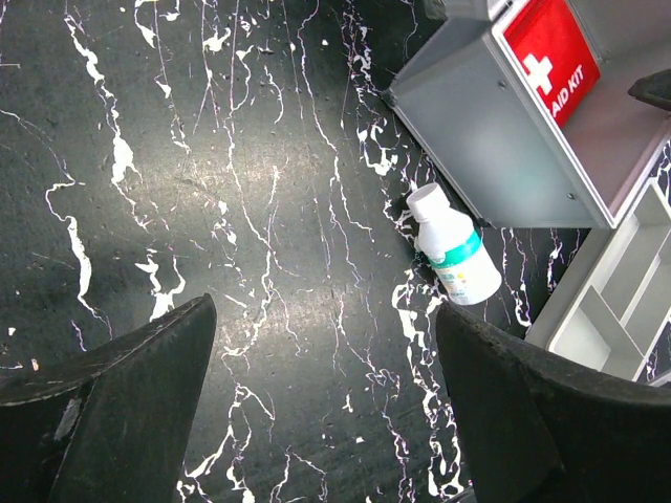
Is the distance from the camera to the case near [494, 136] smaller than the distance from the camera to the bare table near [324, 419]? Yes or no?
yes
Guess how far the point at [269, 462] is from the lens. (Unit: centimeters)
31
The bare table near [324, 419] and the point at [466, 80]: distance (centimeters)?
26
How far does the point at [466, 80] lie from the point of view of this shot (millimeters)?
256
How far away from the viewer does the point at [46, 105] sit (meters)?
0.24
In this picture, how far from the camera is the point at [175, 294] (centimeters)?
27
